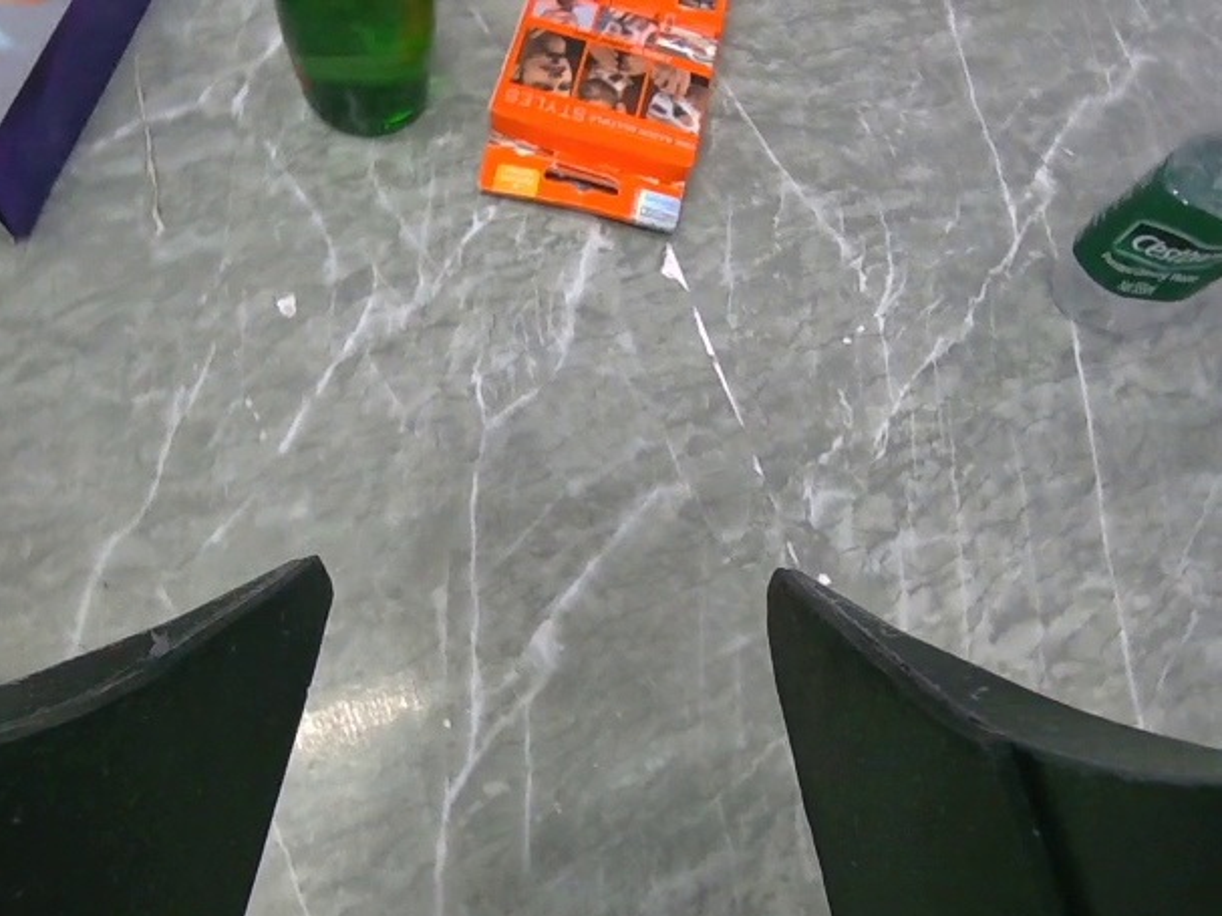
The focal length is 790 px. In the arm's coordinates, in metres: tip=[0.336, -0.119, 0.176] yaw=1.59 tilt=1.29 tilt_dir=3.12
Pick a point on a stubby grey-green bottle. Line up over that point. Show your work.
Stubby grey-green bottle: pixel (361, 51)
Where the gripper would land: (495, 703)
Error right in the picture ≈ -0.075 m
Error up in the picture ≈ 0.259 m
Picture right, in the arm's axes = (cos(yaw), sin(yaw)) = (cos(1.59), sin(1.59)) = (-0.019, 1.000)
Picture up, in the arm's axes = (-sin(yaw), cos(yaw)) = (-1.000, -0.019)
Move = error right · picture right + error up · picture up = -0.075 · (-0.019, 1.000) + 0.259 · (-1.000, -0.019) = (-0.258, -0.080) m
New position = tip + move = (0.336, -0.119) + (-0.258, -0.080) = (0.078, -0.199) m
Length of the move = √((-0.258)² + (-0.080)²) = 0.270 m
Lined up before the move (within 0.02 m)? 0.270 ≥ 0.02, so no
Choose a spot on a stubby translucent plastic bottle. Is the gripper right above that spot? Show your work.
Stubby translucent plastic bottle: pixel (1138, 262)
Where the gripper would land: (495, 703)
Error right in the picture ≈ 0.277 m
Error up in the picture ≈ 0.195 m
Picture right, in the arm's axes = (cos(yaw), sin(yaw)) = (cos(1.59), sin(1.59)) = (-0.019, 1.000)
Picture up, in the arm's axes = (-sin(yaw), cos(yaw)) = (-1.000, -0.019)
Move = error right · picture right + error up · picture up = 0.277 · (-0.019, 1.000) + 0.195 · (-1.000, -0.019) = (-0.200, 0.273) m
New position = tip + move = (0.336, -0.119) + (-0.200, 0.273) = (0.136, 0.154) m
Length of the move = √((-0.200)² + 0.273²) = 0.338 m
Lined up (within 0.02 m)? 0.338 ≥ 0.02, so no
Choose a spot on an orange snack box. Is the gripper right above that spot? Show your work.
Orange snack box: pixel (602, 95)
Where the gripper would land: (495, 703)
Error right in the picture ≈ 0.033 m
Error up in the picture ≈ 0.279 m
Picture right, in the arm's axes = (cos(yaw), sin(yaw)) = (cos(1.59), sin(1.59)) = (-0.019, 1.000)
Picture up, in the arm's axes = (-sin(yaw), cos(yaw)) = (-1.000, -0.019)
Move = error right · picture right + error up · picture up = 0.033 · (-0.019, 1.000) + 0.279 · (-1.000, -0.019) = (-0.280, 0.028) m
New position = tip + move = (0.336, -0.119) + (-0.280, 0.028) = (0.056, -0.091) m
Length of the move = √((-0.280)² + 0.028²) = 0.281 m
Lined up (within 0.02 m)? 0.281 ≥ 0.02, so no
